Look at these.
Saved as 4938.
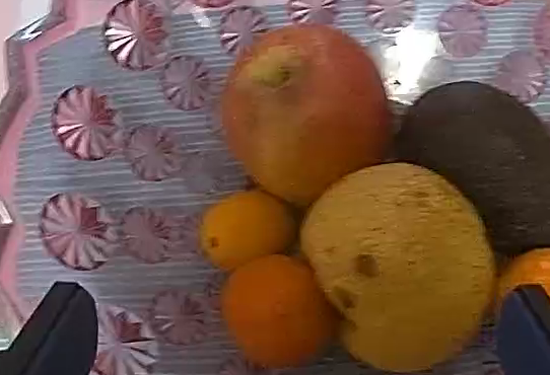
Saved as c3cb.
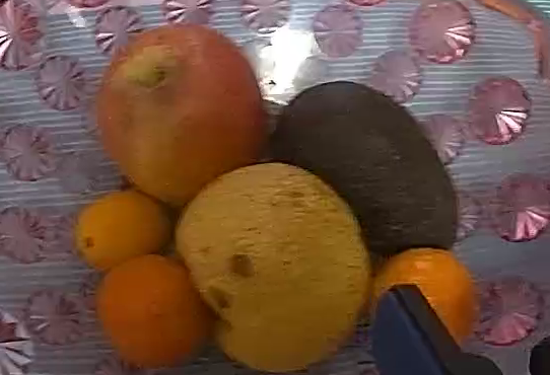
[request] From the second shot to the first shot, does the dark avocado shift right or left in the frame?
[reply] Right.
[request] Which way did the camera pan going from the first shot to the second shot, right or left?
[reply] Right.
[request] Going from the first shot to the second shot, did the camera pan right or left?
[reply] Right.
